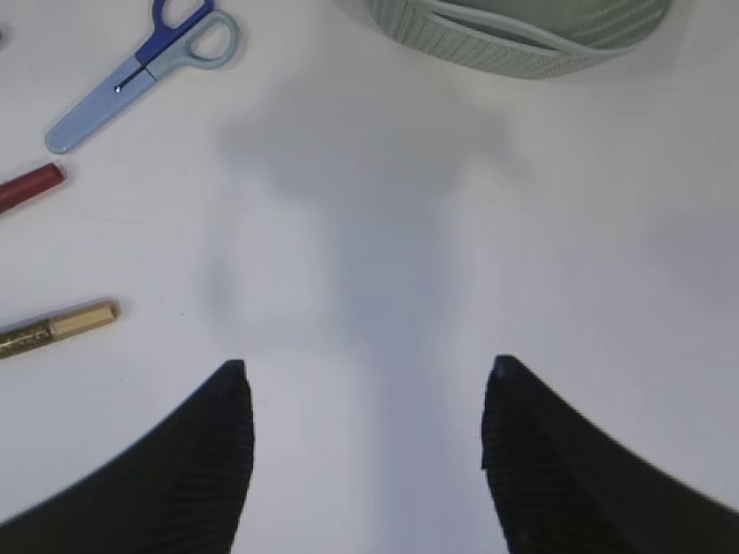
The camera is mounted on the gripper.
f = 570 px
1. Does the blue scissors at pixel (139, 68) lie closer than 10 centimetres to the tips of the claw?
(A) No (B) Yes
(A) No
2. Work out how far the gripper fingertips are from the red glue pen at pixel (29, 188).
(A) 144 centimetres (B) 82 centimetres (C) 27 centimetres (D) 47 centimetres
(C) 27 centimetres
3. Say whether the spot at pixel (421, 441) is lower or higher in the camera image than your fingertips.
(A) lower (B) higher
(A) lower
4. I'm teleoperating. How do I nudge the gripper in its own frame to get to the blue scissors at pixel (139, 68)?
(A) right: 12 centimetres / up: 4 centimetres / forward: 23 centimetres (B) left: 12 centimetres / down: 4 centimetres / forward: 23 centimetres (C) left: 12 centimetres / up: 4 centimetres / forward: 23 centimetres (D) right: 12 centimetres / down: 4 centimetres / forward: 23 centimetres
(C) left: 12 centimetres / up: 4 centimetres / forward: 23 centimetres
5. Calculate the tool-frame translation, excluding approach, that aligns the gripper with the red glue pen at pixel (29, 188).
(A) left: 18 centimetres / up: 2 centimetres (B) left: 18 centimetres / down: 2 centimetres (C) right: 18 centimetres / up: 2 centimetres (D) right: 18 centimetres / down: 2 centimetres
(B) left: 18 centimetres / down: 2 centimetres
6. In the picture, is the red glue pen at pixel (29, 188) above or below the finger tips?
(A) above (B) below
(A) above
